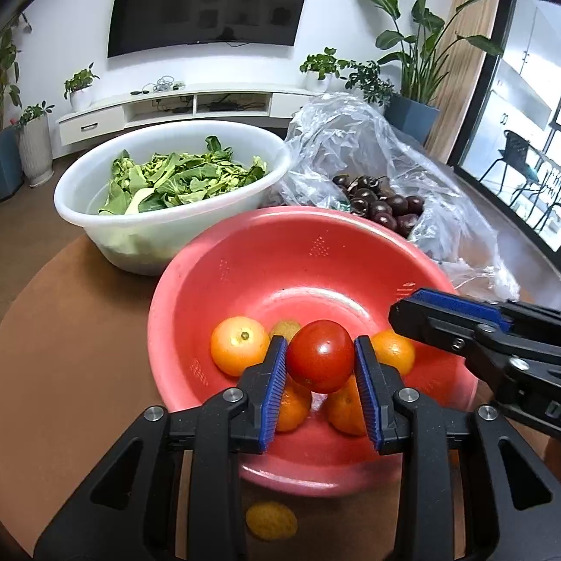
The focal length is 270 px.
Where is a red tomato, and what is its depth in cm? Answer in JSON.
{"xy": [322, 349], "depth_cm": 10.4}
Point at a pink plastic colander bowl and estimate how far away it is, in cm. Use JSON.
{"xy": [269, 266], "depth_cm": 20.6}
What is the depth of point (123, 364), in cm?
14.4
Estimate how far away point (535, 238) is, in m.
1.674
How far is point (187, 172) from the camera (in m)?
0.217
